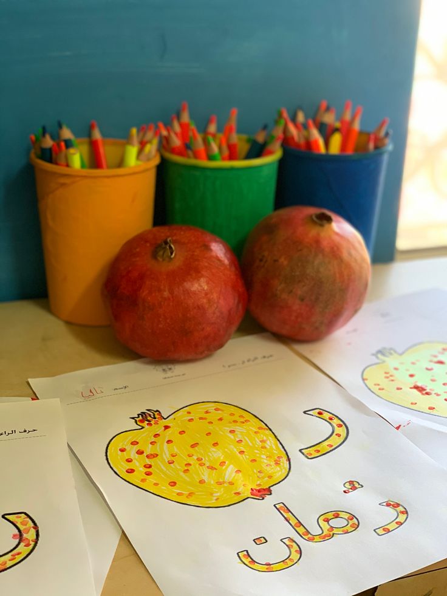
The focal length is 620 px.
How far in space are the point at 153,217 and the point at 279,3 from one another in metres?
0.28

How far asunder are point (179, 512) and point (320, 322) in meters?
0.26

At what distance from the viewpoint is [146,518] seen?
0.41 m

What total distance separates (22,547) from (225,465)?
0.50 feet

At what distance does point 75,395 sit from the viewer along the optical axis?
540 millimetres

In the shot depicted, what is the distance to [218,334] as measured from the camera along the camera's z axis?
579 mm

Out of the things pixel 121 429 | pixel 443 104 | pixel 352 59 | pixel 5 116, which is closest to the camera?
pixel 121 429

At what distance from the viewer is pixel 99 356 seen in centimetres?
61

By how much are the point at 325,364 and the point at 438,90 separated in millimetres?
514

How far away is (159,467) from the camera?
0.46 m

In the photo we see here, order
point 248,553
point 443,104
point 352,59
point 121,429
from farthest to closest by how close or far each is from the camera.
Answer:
point 443,104 > point 352,59 > point 121,429 > point 248,553

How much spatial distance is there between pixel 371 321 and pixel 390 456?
0.24 m

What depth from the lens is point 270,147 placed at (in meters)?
0.68

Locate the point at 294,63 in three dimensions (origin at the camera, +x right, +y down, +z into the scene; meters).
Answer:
(0.08, -0.28, 0.73)

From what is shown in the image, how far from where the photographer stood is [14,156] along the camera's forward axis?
2.17ft

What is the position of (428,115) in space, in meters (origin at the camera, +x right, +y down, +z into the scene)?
(0.30, -0.26, 0.90)

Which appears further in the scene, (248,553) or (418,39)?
(418,39)

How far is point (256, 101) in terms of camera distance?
28.9 inches

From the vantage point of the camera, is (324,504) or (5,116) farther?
(5,116)

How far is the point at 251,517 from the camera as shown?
0.41 m

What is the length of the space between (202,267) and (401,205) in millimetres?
415

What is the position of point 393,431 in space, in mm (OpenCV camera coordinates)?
(137, 107, 501)

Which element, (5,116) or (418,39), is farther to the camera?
(418,39)
